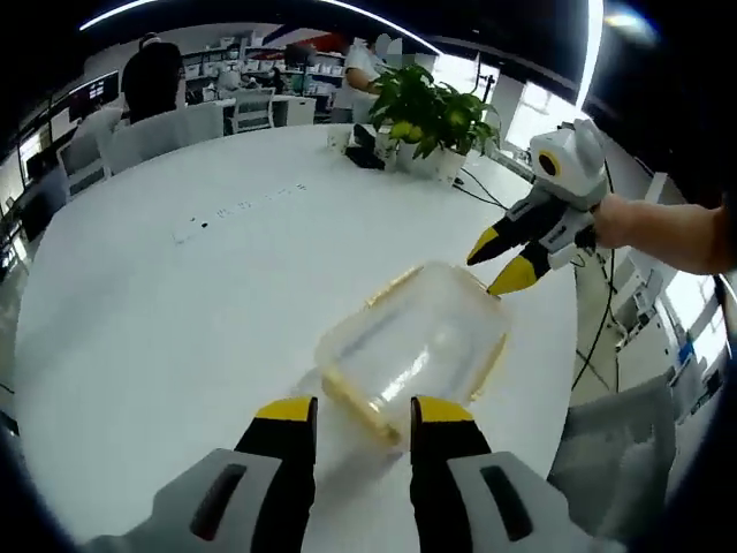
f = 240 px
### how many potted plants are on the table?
There is one potted plant on the table.

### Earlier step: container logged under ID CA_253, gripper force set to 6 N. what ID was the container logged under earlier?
It was logged under ID CA_253.

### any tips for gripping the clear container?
Grip it gently by the rim or a side wall so the thin plastic doesn't bend or slip.

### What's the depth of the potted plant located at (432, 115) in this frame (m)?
Around 0.491 m

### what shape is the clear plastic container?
It's roughly rectangular with rounded corners.

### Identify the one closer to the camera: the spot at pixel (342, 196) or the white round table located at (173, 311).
The white round table located at (173, 311)

